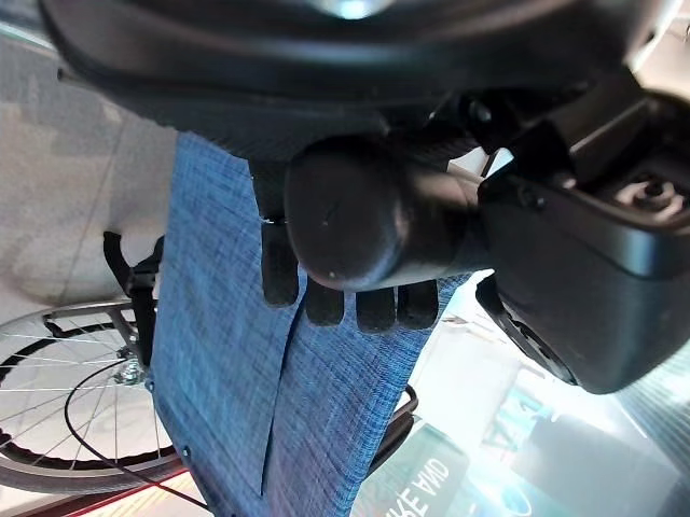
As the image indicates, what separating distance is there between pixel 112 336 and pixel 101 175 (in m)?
0.352

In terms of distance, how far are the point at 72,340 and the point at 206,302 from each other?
1.594ft

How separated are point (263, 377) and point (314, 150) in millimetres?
322

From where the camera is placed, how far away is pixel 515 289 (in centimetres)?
7.1

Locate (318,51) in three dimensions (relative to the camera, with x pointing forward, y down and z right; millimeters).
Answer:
(41, -27, -5)

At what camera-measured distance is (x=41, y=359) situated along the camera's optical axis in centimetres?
63.5

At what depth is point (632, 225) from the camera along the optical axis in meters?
0.046

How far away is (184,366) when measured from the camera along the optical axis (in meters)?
0.456

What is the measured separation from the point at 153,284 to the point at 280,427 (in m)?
0.485

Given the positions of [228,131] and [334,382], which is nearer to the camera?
[228,131]

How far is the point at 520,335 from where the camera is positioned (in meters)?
0.081

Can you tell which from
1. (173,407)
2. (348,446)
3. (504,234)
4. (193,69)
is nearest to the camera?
(193,69)

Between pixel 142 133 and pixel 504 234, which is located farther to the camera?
pixel 142 133

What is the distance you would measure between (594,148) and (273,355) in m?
0.327

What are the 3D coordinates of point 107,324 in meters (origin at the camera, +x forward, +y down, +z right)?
(0.712, 0.119, -0.552)

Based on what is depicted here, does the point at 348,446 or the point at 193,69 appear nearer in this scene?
the point at 193,69

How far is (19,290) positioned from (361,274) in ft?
2.629

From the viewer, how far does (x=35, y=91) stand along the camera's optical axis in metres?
0.499

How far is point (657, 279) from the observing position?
47 mm

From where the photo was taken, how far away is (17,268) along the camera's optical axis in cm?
56.8

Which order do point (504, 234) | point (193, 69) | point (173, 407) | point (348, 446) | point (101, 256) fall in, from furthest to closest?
1. point (101, 256)
2. point (173, 407)
3. point (348, 446)
4. point (504, 234)
5. point (193, 69)

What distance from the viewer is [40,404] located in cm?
65.7

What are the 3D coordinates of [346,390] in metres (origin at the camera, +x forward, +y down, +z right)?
(0.271, 0.100, -0.011)
